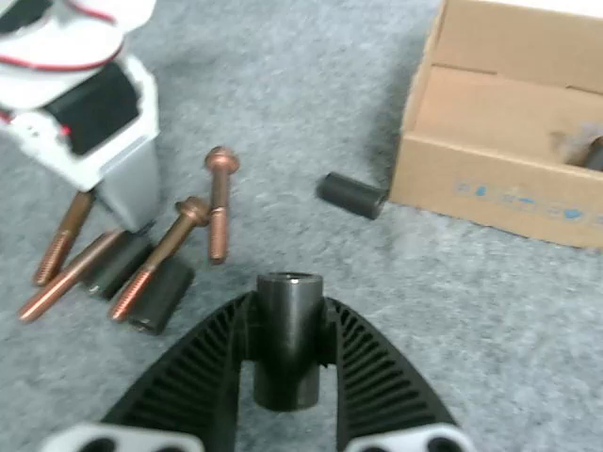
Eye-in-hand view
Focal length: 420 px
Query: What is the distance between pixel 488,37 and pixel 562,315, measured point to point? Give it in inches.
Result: 7.9 inches
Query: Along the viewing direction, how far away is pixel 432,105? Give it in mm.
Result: 299 millimeters
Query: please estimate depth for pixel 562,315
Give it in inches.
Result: 8.1 inches
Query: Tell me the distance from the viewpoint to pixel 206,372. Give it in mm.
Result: 90 millimeters
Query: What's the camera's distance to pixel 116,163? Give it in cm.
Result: 17.0 centimeters
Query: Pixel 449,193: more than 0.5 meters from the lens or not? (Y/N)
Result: N
